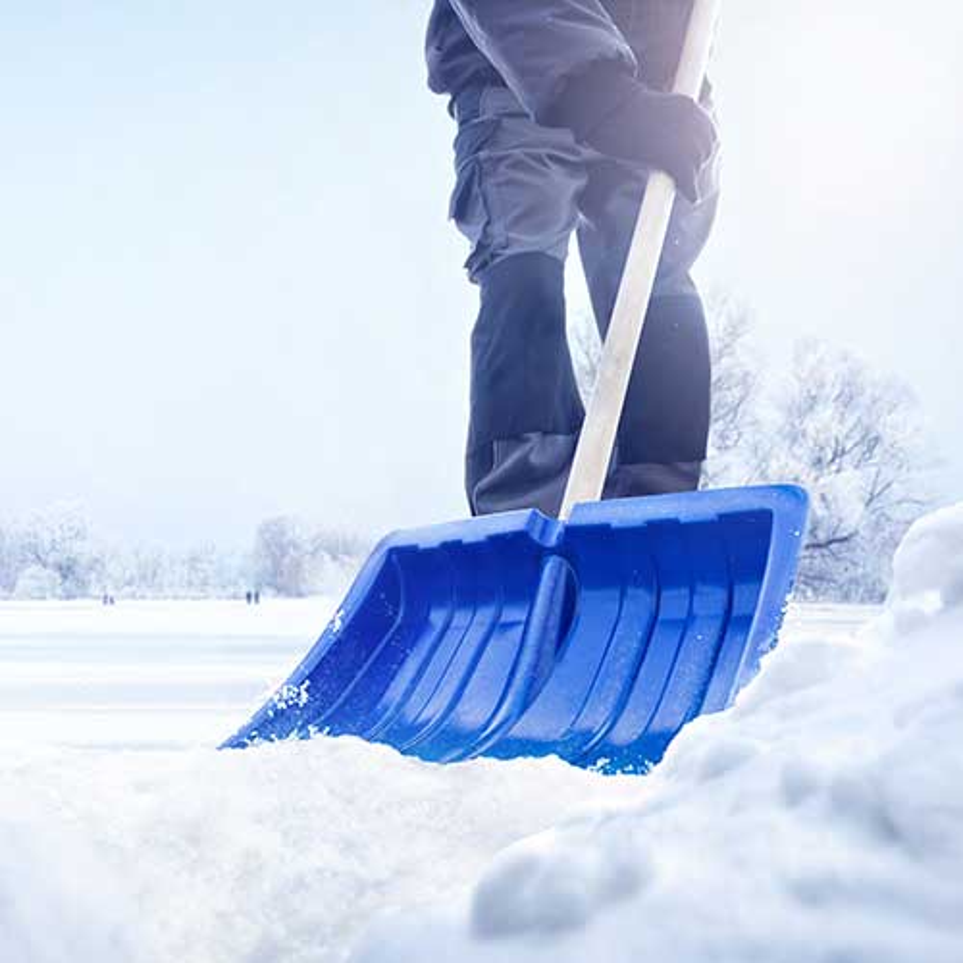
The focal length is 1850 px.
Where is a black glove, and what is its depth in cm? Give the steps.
Position in the image: (640, 124)
Endpoints: (565, 91), (711, 158)
Span in the image = sqrt((711 - 565)^2 + (158 - 91)^2) = 161 px
Actual span: about 17.0 cm
Depth = focal length * actual span / span in the image = 1850 * 17.0 / 161 = 195.3 cm
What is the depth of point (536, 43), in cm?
196.5
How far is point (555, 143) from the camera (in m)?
2.125
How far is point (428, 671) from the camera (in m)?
1.825
